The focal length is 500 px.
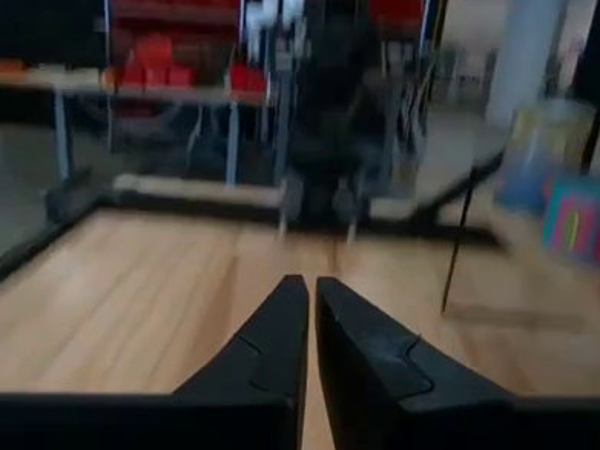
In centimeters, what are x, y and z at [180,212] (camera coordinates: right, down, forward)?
(-20.2, -2.1, 82.8)

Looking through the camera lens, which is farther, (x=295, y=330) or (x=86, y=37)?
(x=86, y=37)

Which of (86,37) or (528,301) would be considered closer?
(528,301)

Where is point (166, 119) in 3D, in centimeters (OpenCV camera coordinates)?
(-100.9, -79.7, 368.2)

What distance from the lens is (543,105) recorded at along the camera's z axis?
0.46 m

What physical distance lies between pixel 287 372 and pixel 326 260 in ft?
2.10

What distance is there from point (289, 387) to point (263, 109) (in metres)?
3.55

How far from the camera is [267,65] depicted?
9.963ft

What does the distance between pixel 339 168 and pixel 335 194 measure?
0.04m

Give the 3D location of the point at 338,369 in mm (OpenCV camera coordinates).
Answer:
(6, 25, 86)

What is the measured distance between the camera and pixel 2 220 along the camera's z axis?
2.98 meters

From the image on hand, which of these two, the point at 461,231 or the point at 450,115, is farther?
the point at 450,115

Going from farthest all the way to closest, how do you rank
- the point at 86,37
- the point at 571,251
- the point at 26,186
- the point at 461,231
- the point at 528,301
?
the point at 86,37, the point at 26,186, the point at 461,231, the point at 528,301, the point at 571,251

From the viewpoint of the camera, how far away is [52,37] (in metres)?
4.00

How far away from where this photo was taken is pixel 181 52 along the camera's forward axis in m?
3.44

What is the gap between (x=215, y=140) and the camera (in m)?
3.70

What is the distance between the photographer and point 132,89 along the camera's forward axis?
331.8 cm

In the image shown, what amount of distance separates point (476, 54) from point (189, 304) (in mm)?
4211

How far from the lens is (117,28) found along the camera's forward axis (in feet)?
13.79

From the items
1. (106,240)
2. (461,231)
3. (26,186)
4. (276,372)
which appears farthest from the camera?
(26,186)

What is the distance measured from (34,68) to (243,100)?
5.603 feet

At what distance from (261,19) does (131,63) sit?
1.05m

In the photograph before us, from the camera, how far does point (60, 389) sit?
1.336ft
